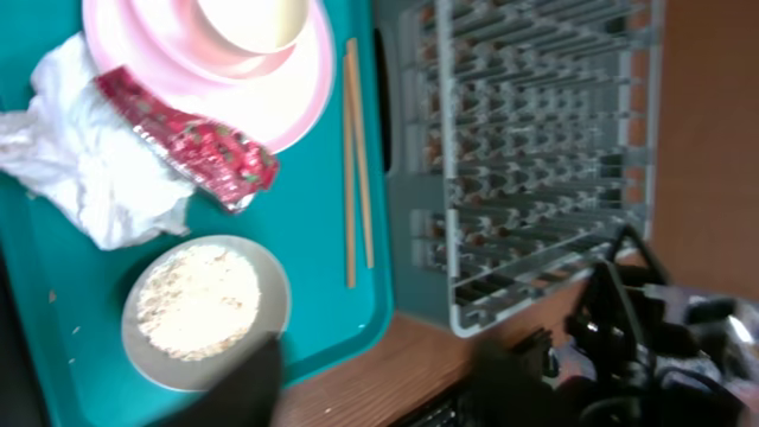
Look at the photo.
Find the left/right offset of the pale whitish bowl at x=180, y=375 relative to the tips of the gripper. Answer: 0.153 metres left
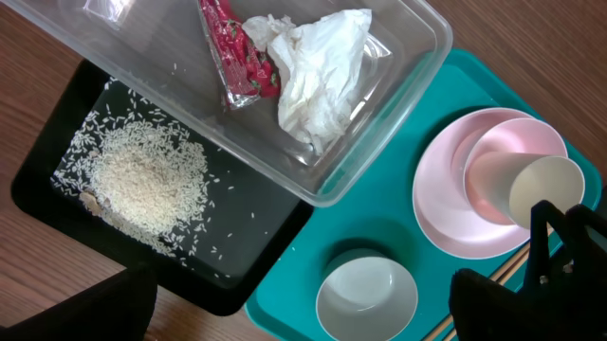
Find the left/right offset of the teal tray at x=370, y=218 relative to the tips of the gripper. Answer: 0.082 metres right
